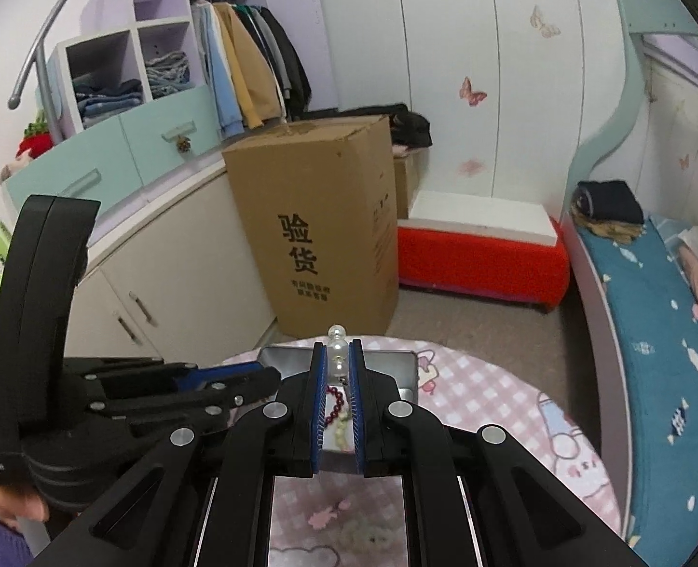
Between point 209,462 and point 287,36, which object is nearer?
point 209,462

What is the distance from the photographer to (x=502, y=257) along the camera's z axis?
1097mm

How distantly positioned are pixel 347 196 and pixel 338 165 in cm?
9.3

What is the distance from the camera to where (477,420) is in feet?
0.82

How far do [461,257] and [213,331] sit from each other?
1.00 m

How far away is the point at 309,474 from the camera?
0.06 metres

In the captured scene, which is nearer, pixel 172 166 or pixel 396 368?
pixel 396 368

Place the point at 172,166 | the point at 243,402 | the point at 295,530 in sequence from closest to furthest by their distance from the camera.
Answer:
the point at 243,402, the point at 295,530, the point at 172,166

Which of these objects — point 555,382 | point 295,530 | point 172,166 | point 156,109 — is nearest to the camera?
point 295,530

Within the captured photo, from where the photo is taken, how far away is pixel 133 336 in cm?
63.1

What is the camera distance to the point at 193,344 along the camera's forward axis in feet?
2.83

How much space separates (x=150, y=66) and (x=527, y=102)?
4.798ft

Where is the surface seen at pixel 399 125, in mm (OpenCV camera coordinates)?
(193, -591, 997)

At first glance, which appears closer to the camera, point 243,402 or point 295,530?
point 243,402

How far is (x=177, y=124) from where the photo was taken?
0.73 metres

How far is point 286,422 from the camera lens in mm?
73

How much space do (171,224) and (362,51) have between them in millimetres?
1103

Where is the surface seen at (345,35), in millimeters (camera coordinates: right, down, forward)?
(-2, -1128, 1012)

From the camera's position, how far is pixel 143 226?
2.071 feet

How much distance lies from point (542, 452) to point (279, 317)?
1.16m

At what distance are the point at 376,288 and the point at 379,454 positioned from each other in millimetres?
926

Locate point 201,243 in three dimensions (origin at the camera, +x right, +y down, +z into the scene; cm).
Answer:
(-45.4, -12.3, 83.5)

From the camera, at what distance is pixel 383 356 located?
255 millimetres
